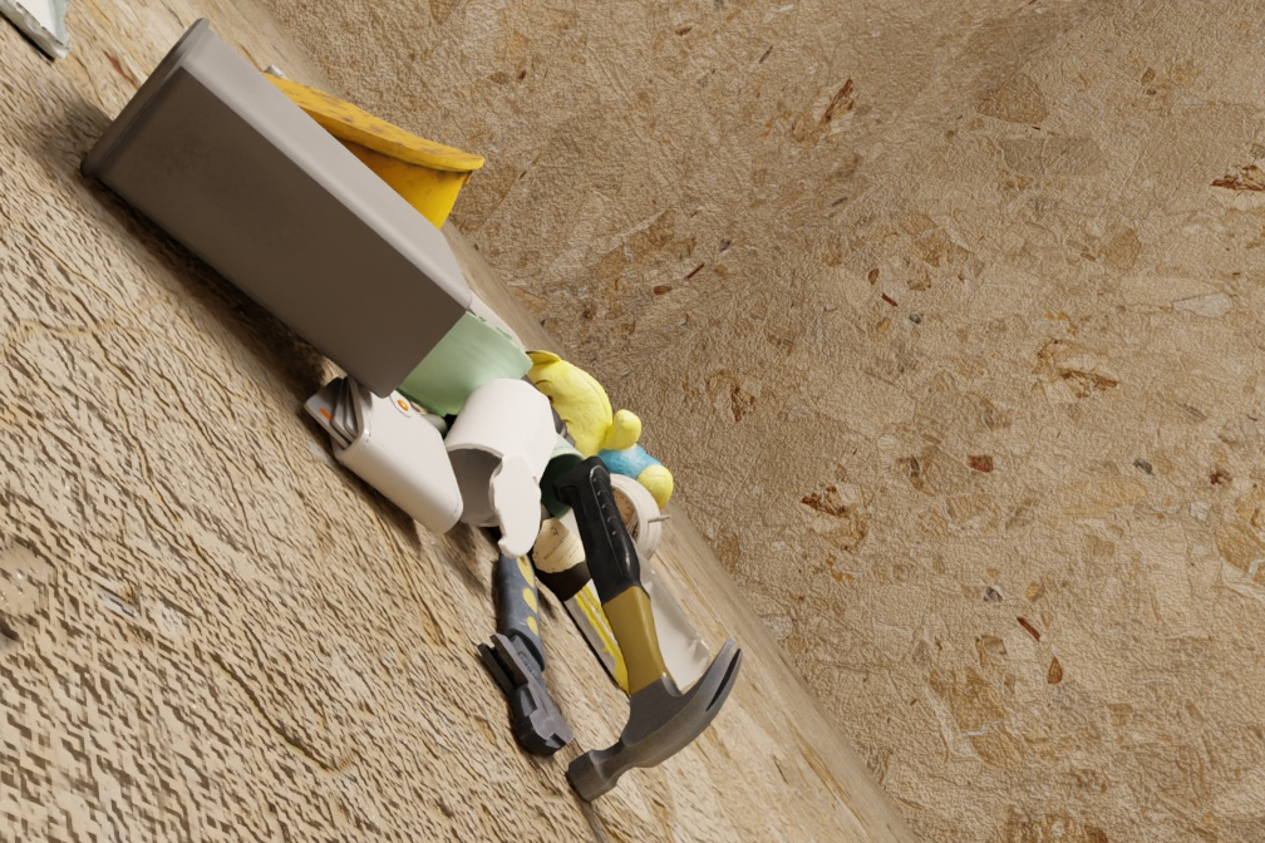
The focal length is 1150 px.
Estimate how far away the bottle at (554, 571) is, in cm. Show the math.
Edges: (490, 537), (578, 456)
Physical size parallel to the image plane ≈ 9.5 cm
Apparent size = sqrt((578 - 490)^2 + (537 - 456)^2) = 120 px
Depth = focal length * physical size / apparent size = 1150 * 9.5 / 120 = 91.0 cm
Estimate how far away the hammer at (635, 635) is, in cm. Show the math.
Edges: (594, 457), (605, 793)
Physical size parallel to the image plane ≈ 23.0 cm
Apparent size = sqrt((605 - 594)^2 + (793 - 457)^2) = 336 px
Depth = focal length * physical size / apparent size = 1150 * 23.0 / 336 = 78.7 cm
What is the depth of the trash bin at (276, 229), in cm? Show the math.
Edges: (137, 91), (436, 345)
Physical size parallel to the image plane ≈ 25.3 cm
Apparent size = sqrt((436 - 137)^2 + (345 - 91)^2) = 392 px
Depth = focal length * physical size / apparent size = 1150 * 25.3 / 392 = 74.2 cm
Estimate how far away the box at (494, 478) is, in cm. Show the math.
Edges: (534, 387), (499, 551)
Physical size parallel to the image plane ≈ 12.1 cm
Apparent size = sqrt((534 - 499)^2 + (551 - 387)^2) = 168 px
Depth = focal length * physical size / apparent size = 1150 * 12.1 / 168 = 82.8 cm
